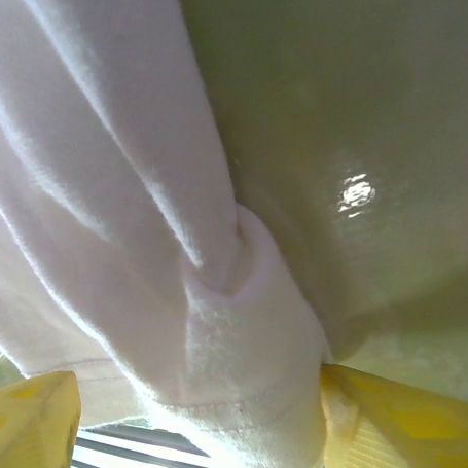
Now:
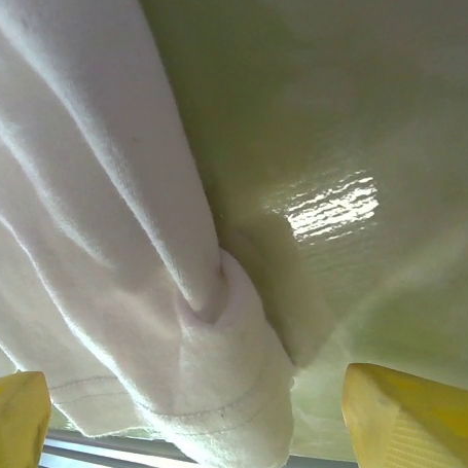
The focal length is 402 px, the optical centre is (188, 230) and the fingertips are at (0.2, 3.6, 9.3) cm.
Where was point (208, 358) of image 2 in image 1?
[224, 339]
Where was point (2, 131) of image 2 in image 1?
out of view
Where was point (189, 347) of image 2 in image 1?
[200, 325]
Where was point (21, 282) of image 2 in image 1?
out of view
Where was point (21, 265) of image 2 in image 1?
out of view
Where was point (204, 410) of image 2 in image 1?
[218, 402]
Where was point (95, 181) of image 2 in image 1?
[74, 114]
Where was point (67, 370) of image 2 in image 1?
[54, 352]
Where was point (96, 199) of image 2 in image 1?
[75, 137]
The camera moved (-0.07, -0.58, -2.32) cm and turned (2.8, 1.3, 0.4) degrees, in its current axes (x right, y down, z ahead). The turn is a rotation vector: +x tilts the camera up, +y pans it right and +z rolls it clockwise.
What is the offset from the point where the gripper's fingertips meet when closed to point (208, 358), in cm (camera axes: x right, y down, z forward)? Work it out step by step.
Match in image 1: (224, 339)
Lens distortion: small
Corrected for the turn = (224, 339) rotated by (-2.8, -1.3, -0.4) degrees = (216, 360)
Disparity in x = 216 - 208 = 8 px, too small to triangulate
Estimated depth: about 9.3 cm
Right of the camera = (x - centre x) * depth / focal length = (208 - 188) * 9.3 / 402 = 0.5 cm
Down from the camera = (y - centre y) * depth / focal length = (358 - 230) * 9.3 / 402 = 3.0 cm
From the fingertips = (right, down, depth) - fingertips = (0.5, 3.0, 9.3) - (0.2, 3.6, 9.3) = (0.3, -0.6, 0.0) cm
Between the fingers? yes
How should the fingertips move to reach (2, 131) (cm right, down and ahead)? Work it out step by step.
Match in image 1: out of view, so can't triangulate
Estimated depth: about 10.9 cm
Right of the camera = (x - centre x) * depth / focal length = (2 - 188) * 10.9 / 402 = -5.0 cm
Down from the camera = (y - centre y) * depth / focal length = (131 - 230) * 10.9 / 402 = -2.7 cm
From the fingertips = (right, down, depth) - fingertips = (-5.0, -2.7, 10.9) - (0.2, 3.6, 9.3) = (-5.2, -6.3, 1.6) cm
Between the fingers? no
